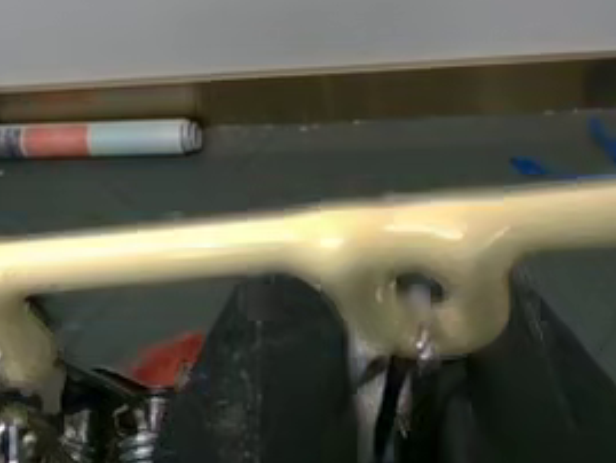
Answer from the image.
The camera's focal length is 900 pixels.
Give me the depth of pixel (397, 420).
From where the picture was taken, pixel (397, 420) is about 3.0 inches away.
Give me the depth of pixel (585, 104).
From where the picture was taken, pixel (585, 104) is about 42.4 inches away.
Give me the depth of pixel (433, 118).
From where the picture was taken, pixel (433, 118) is about 44.0 inches away.
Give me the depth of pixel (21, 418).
From where the picture was taken, pixel (21, 418) is about 3.4 inches away.
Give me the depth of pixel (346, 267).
From where the picture was taken, pixel (346, 267) is about 2.8 inches away.
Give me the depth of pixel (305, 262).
From where the picture was taken, pixel (305, 262) is about 2.9 inches away.
